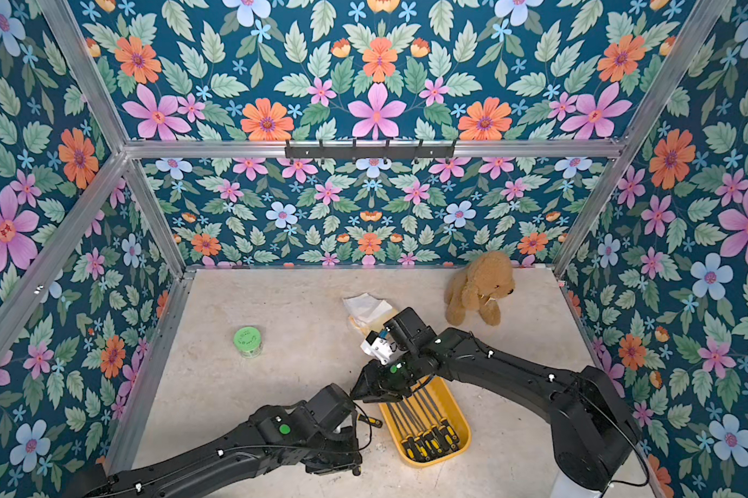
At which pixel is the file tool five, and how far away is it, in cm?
(422, 439), 87.7 cm
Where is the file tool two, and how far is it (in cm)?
(441, 434), 88.6 cm
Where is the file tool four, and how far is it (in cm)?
(430, 438), 87.1 cm
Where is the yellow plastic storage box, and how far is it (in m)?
(456, 421), 0.885 m
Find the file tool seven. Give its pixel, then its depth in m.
(408, 440), 0.877 m
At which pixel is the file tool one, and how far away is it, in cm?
(449, 432), 88.7 cm
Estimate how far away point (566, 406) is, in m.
0.476
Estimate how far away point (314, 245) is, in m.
1.209
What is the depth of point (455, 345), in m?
0.642
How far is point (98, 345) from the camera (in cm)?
90.7
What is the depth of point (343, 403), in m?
0.616
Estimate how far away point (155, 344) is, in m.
1.117
